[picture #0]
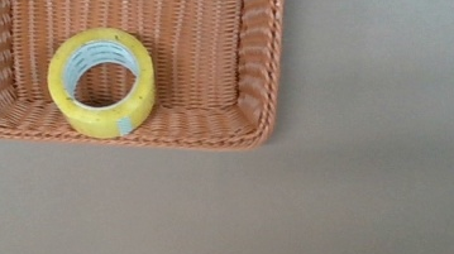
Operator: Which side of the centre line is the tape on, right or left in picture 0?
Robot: left
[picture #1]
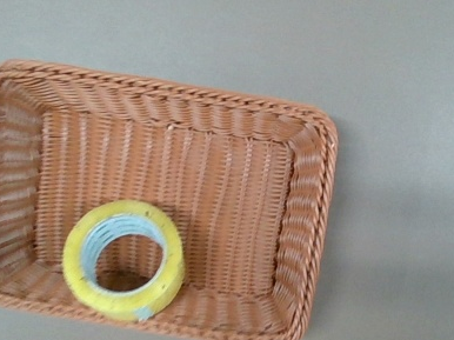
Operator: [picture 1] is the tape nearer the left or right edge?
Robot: left
